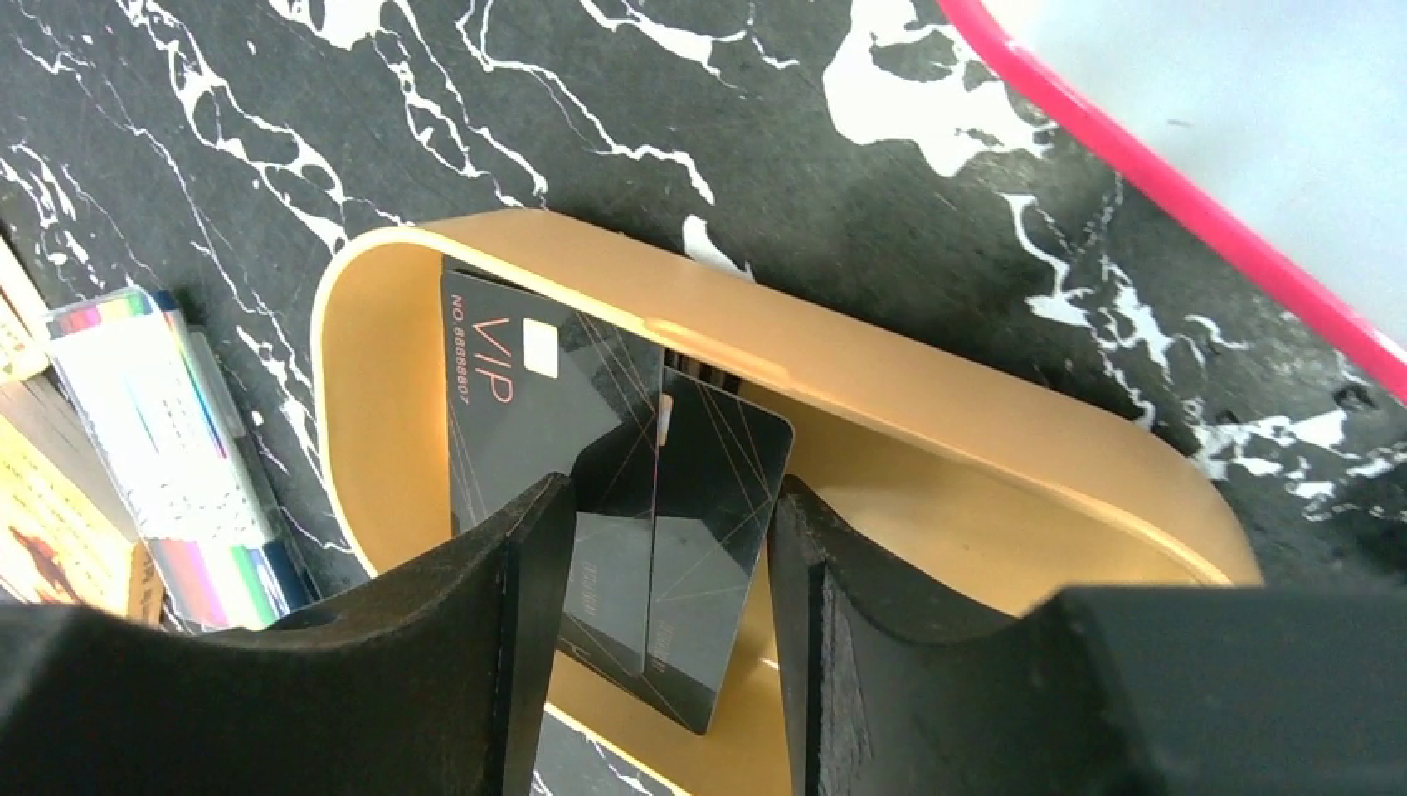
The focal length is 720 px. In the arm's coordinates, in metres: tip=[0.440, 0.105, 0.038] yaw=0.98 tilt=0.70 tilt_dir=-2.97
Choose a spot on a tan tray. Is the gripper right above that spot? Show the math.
Tan tray: pixel (1042, 526)
Spot straight below the gripper: (666, 490)
Offset right in the image ≈ 0.069 m
Offset up in the image ≈ 0.001 m
Image right, in the arm's axes = (cos(yaw), sin(yaw)) = (cos(0.98), sin(0.98)) = (0.557, 0.830)
Image up, in the arm's axes = (-sin(yaw), cos(yaw)) = (-0.830, 0.557)
Move = offset right * image right + offset up * image up = 0.069 * (0.557, 0.830) + 0.001 * (-0.830, 0.557) = (0.038, 0.058) m
Target = tip + move = (0.440, 0.105) + (0.038, 0.058) = (0.478, 0.163) m
Distance to move = sqrt(0.038^2 + 0.058^2) = 0.069 m
Lined up (within 0.02 m)? 0.069 >= 0.02, so no
